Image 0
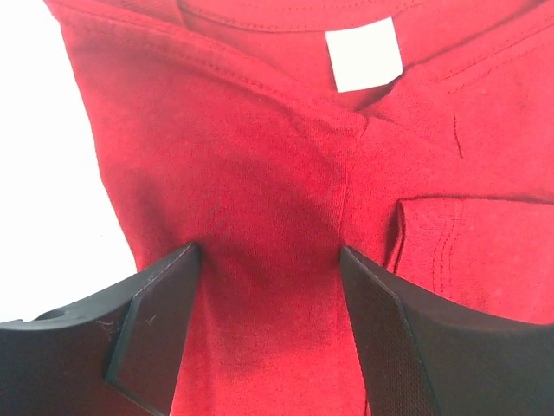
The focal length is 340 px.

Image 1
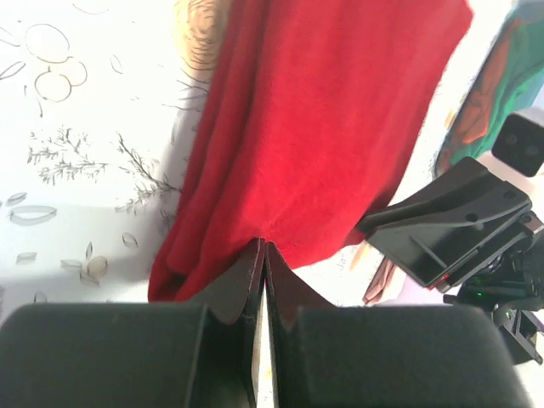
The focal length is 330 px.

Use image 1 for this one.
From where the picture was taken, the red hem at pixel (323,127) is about 0.160 m away.
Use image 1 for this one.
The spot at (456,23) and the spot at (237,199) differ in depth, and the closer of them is the spot at (237,199).
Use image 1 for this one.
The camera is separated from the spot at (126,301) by 0.139 m.
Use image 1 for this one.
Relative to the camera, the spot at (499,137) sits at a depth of 0.273 m.
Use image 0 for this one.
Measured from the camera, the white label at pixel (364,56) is 0.136 m away.
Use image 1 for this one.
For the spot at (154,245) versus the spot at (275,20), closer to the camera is the spot at (275,20).
